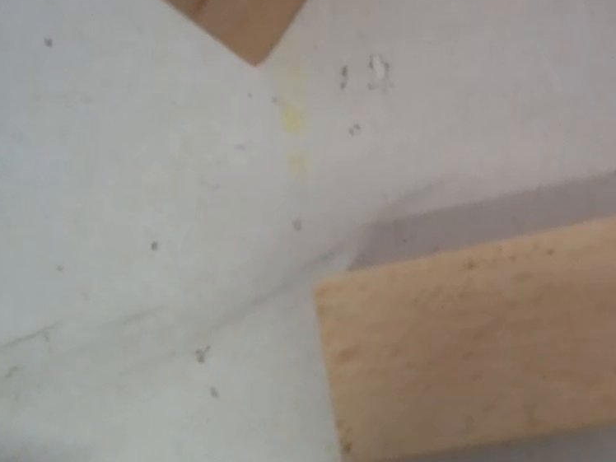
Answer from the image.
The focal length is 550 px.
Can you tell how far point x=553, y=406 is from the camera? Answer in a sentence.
The distance between the camera and point x=553, y=406 comes out to 76 millimetres.
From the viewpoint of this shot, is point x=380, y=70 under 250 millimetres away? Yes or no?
yes
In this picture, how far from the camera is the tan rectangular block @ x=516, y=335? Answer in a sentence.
The camera is separated from the tan rectangular block @ x=516, y=335 by 79 millimetres.
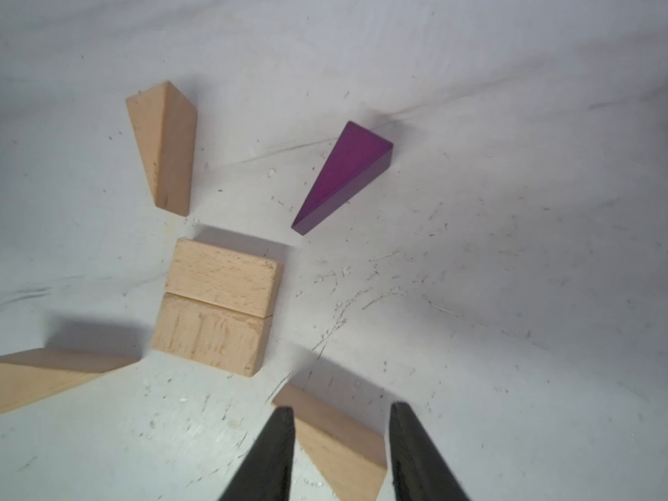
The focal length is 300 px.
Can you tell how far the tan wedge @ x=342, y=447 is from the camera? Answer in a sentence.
The distance between the camera and the tan wedge @ x=342, y=447 comes out to 140 millimetres.
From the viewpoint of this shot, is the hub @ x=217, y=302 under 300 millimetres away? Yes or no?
yes
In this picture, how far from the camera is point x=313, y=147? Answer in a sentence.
The camera is separated from point x=313, y=147 by 189 millimetres.
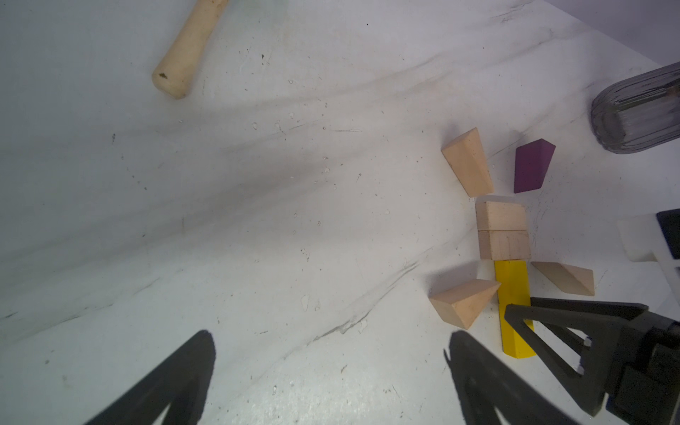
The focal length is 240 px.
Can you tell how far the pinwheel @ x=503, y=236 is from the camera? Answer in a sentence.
The distance between the camera and the pinwheel @ x=503, y=236 comes out to 256 millimetres.
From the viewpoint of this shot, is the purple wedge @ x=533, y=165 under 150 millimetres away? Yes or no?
no
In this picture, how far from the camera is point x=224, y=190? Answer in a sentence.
The camera is separated from point x=224, y=190 by 186 millimetres.
